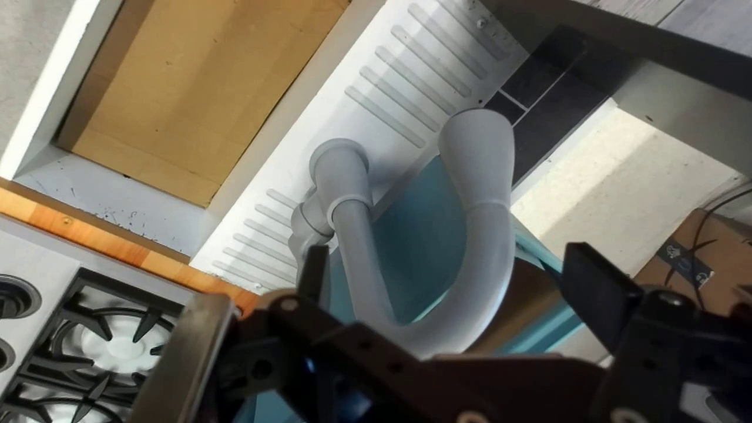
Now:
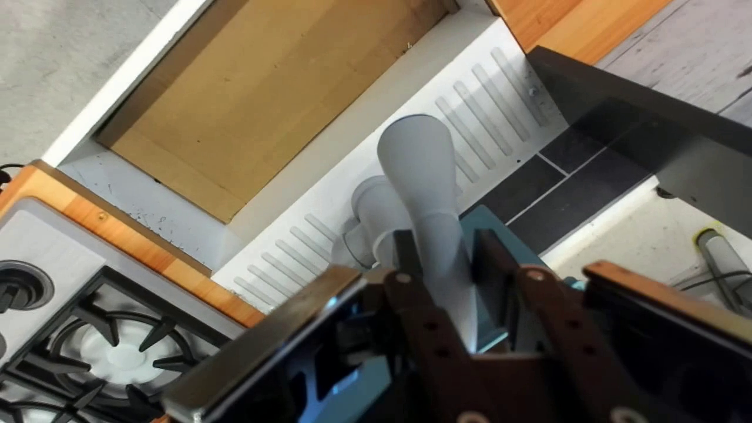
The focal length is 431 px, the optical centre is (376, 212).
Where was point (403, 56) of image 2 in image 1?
[350, 6]
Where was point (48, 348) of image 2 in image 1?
[50, 349]
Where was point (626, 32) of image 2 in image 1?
out of view
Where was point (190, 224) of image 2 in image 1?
[166, 214]
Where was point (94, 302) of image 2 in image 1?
[79, 303]
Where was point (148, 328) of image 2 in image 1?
[137, 320]
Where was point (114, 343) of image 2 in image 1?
[107, 338]
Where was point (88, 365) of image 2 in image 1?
[91, 360]
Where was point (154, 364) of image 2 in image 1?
[151, 352]
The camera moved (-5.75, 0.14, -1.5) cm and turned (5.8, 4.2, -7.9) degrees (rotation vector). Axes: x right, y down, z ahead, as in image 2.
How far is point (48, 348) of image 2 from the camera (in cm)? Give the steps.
Match in image 1: (50, 349)
Lens distortion: small
Corrected for the turn = (50, 349) rotated by (-5.8, -4.2, 7.9) degrees = (-36, 355)
Shift in x = -36 - 48 = -84 px
Pixels from centre = -36 - 376 = -412 px
Depth = (focal length * move right - pixels from centre * move ahead) / shift = (431 * (-5.75) - (-412) * (-1.5)) / (-84) = (-2478.25 - 618) / (-84) = -3096.25 / (-84) = 36.9 cm
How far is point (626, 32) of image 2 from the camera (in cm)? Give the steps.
Match in image 1: out of view, so can't triangulate
Depth: about 32.3 cm
